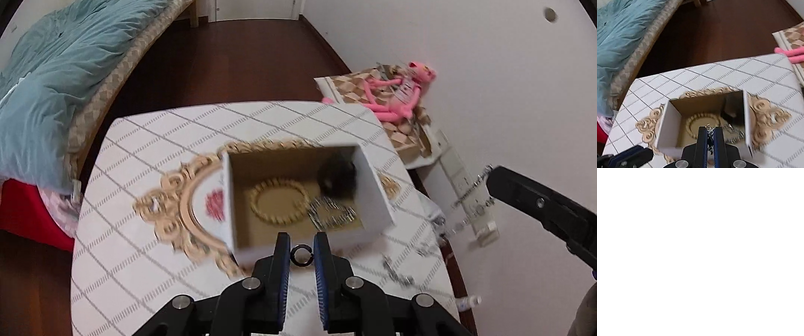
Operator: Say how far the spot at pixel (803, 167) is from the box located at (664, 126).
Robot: 29.2 cm
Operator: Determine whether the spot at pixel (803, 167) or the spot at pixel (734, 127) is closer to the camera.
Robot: The spot at pixel (803, 167)
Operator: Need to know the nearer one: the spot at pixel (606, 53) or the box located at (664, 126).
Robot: The box located at (664, 126)
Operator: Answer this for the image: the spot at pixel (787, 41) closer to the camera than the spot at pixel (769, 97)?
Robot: No
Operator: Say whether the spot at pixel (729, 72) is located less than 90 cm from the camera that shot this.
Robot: Yes
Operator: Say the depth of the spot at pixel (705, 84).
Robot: 47.1 cm
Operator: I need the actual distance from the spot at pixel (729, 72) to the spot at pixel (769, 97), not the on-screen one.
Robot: 14.6 cm
